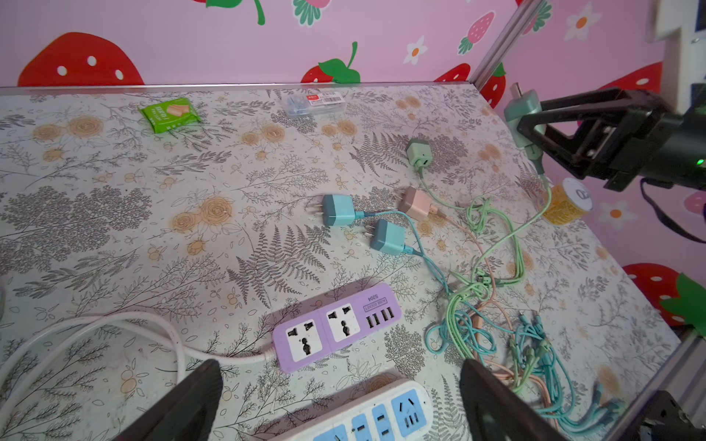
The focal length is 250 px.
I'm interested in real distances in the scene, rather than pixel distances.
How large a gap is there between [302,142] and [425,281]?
311mm

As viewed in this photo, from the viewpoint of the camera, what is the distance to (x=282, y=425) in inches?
10.43

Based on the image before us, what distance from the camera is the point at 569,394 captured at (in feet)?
1.207

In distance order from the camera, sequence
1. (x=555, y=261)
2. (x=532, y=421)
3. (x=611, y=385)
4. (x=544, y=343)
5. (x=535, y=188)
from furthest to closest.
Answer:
(x=535, y=188) → (x=555, y=261) → (x=611, y=385) → (x=544, y=343) → (x=532, y=421)

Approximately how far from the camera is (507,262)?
0.449 m

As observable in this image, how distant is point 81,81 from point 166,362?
0.447 meters

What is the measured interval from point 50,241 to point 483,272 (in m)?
0.594

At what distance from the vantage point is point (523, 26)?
62.9cm

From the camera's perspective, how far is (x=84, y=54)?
1.225 ft

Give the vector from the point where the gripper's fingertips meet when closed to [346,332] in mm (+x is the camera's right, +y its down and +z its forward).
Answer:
(5, 62, 201)

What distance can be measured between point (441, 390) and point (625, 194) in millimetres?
602

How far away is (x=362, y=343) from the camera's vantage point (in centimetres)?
32.3

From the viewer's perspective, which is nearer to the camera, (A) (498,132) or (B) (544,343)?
(B) (544,343)

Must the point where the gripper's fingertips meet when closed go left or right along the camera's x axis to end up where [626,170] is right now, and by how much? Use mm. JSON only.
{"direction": "right", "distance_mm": 254}

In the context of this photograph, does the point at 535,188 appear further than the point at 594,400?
Yes

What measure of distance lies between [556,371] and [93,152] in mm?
740

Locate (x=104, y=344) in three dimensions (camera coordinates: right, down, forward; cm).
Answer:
(-24.8, 10.9, 25.6)

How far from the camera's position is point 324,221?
38.2cm

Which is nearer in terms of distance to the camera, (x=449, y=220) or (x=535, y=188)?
(x=449, y=220)

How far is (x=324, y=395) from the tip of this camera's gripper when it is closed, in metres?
0.232

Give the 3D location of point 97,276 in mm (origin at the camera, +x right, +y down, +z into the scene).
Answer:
(-278, 47, 281)

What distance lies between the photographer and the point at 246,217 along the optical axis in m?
0.358

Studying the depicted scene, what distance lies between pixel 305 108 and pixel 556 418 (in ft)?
1.972

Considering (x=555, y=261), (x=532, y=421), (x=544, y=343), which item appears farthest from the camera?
(x=555, y=261)

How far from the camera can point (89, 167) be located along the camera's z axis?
33.2 centimetres

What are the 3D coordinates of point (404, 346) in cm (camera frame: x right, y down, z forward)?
(8.4, 14.6, 33.5)

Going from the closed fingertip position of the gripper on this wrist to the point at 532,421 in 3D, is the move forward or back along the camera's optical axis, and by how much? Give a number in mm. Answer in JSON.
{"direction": "back", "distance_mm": 31}
